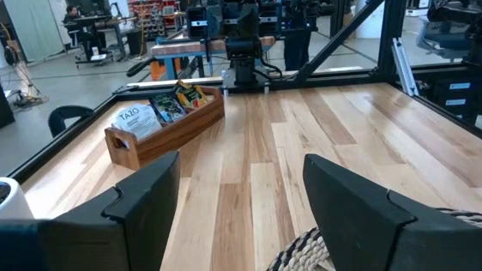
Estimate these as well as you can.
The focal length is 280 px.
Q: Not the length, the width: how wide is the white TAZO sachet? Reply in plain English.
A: Something like 6.2 centimetres.
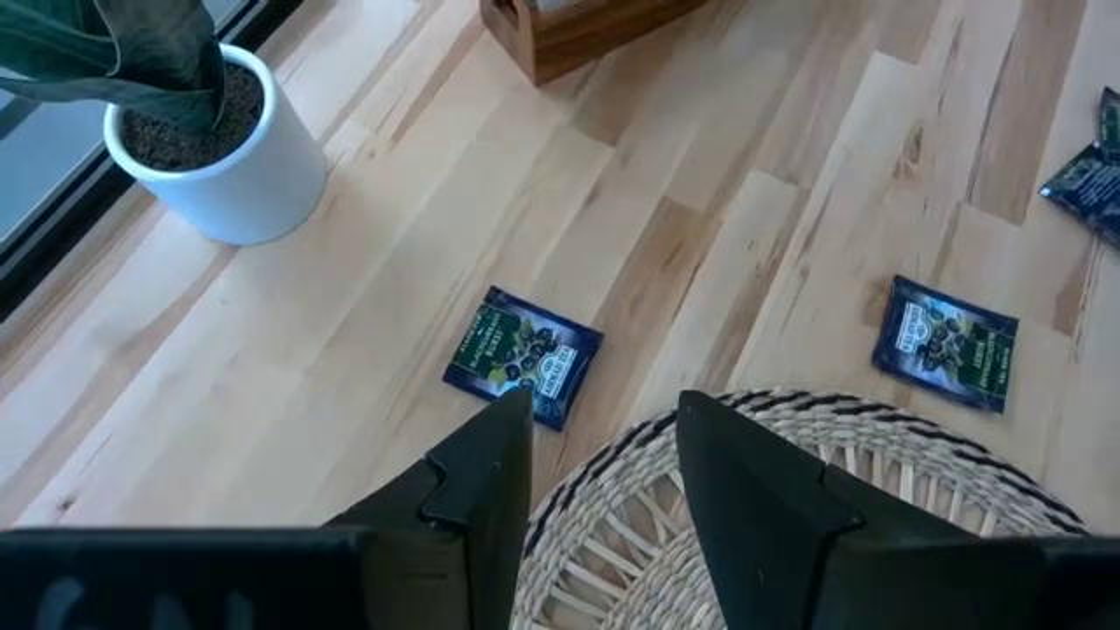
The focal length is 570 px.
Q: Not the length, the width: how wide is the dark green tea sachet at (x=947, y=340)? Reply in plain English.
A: Something like 7.7 centimetres.
